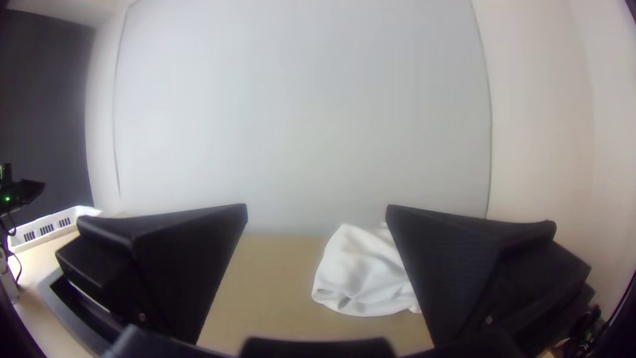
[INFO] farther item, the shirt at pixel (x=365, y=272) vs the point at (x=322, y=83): point at (x=322, y=83)
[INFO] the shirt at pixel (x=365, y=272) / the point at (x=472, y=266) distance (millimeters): 338
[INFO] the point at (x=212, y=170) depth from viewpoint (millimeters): 825
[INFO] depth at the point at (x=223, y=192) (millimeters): 825
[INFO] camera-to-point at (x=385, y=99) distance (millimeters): 709
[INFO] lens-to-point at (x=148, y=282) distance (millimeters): 40
